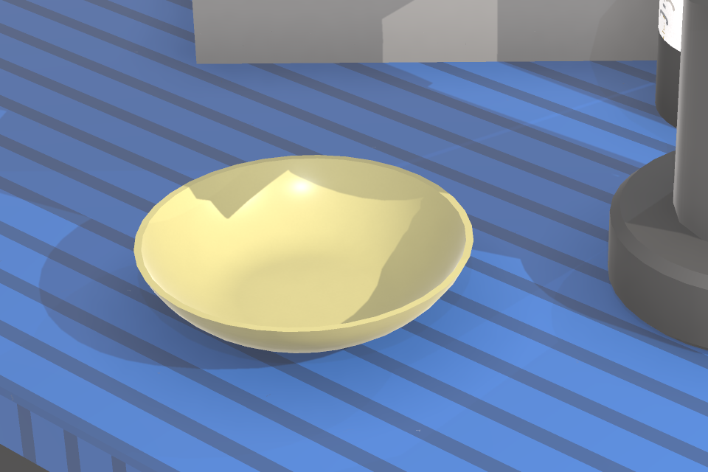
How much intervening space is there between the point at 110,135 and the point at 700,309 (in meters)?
0.318

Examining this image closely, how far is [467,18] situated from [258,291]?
0.235 meters

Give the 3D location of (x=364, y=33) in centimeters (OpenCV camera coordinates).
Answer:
(0.5, -10.0, 114.1)

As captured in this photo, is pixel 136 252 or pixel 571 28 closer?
pixel 136 252

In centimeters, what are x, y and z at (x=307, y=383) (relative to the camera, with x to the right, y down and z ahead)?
(-1.8, 5.8, 91.3)

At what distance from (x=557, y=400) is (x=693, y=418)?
2.07 inches

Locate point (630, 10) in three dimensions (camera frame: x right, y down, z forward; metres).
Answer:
(0.135, -0.110, 1.130)

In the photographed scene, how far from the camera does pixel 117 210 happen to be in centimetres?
103.2

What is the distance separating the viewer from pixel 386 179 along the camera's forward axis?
993 mm

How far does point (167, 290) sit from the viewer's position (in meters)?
0.937

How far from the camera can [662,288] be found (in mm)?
921

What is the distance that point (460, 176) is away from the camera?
3.446 feet

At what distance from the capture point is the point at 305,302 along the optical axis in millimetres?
957

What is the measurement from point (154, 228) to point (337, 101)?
182 mm

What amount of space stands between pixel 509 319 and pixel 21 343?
19.9cm

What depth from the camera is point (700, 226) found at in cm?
93.0

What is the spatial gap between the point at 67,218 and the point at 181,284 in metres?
0.096

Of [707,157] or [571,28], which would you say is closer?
[707,157]

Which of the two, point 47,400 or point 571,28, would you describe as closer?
point 47,400

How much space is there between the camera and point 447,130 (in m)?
1.088

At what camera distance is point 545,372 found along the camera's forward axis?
3.003 ft
